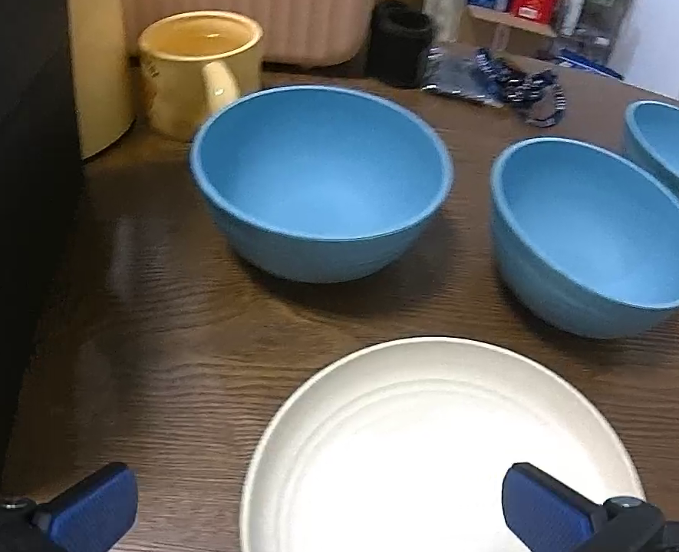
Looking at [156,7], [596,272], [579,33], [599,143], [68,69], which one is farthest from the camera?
[579,33]

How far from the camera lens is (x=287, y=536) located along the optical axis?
23.0 cm

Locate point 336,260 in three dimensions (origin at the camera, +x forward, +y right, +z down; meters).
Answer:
(0.292, -0.002, -0.008)

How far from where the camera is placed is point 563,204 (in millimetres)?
377

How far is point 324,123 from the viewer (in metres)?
0.373

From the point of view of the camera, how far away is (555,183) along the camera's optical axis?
373 millimetres

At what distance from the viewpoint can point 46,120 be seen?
0.291 metres

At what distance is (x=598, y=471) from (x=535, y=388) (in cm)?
5.5

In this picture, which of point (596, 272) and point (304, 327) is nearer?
point (304, 327)

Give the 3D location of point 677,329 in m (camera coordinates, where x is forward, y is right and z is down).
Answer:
(0.358, 0.241, 0.033)

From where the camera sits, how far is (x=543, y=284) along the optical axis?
29.2cm

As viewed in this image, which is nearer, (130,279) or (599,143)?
(130,279)

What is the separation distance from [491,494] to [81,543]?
0.213 m

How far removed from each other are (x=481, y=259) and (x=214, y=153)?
185mm

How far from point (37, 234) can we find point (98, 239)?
58 mm

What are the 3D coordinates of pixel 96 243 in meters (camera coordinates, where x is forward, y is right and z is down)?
(0.350, -0.157, -0.023)

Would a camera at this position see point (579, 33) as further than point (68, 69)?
Yes

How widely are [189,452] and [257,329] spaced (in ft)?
0.271

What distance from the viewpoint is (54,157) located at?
31.1 centimetres

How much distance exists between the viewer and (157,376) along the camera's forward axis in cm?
29.1

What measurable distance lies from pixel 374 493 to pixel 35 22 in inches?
11.51

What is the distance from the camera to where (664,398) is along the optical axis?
317mm

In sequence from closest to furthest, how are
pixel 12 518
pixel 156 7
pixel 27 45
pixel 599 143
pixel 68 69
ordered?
pixel 12 518 < pixel 27 45 < pixel 68 69 < pixel 156 7 < pixel 599 143
